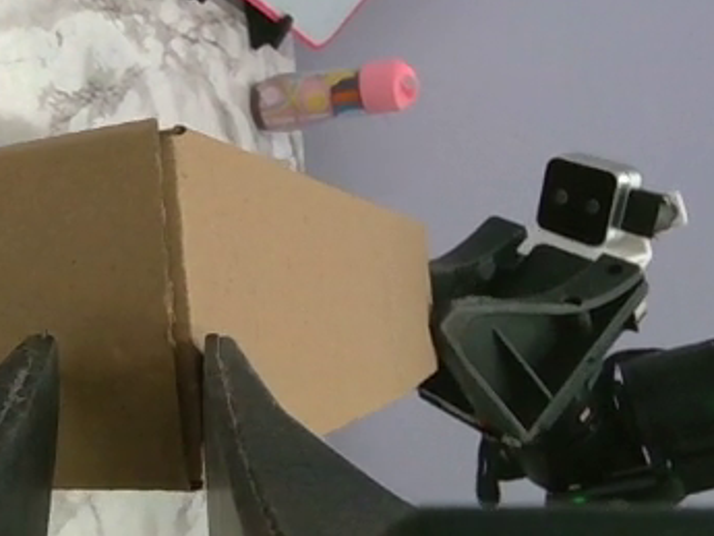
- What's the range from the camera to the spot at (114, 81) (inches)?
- Roughly 20.2 inches.
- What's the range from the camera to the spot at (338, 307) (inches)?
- Roughly 9.7 inches.
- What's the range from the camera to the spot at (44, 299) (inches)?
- Roughly 5.8 inches.
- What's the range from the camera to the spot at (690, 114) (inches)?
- Roughly 33.6 inches.
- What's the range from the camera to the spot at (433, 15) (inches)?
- Roughly 35.7 inches.
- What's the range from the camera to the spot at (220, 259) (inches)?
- Roughly 6.4 inches.
